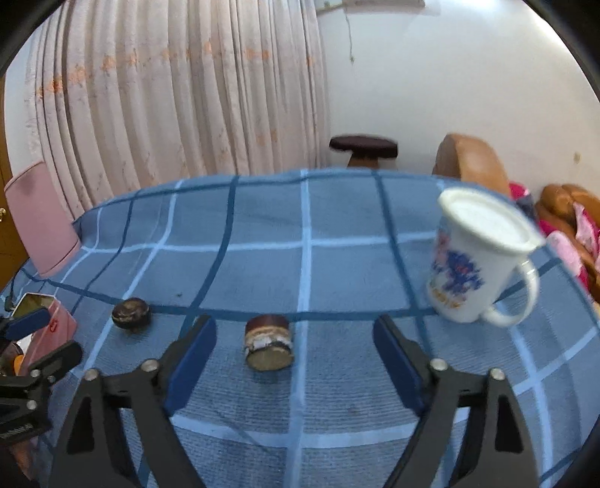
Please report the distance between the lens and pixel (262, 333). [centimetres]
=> 14.7 cm or so.
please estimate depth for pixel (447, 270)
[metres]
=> The depth is 0.155 m.
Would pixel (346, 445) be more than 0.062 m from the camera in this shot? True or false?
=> true
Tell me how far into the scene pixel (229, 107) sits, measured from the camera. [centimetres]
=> It's roughly 117.7 cm from the lens.
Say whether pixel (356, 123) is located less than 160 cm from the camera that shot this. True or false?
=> false
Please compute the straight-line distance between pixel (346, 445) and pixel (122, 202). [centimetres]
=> Around 48.5 cm, point to point.
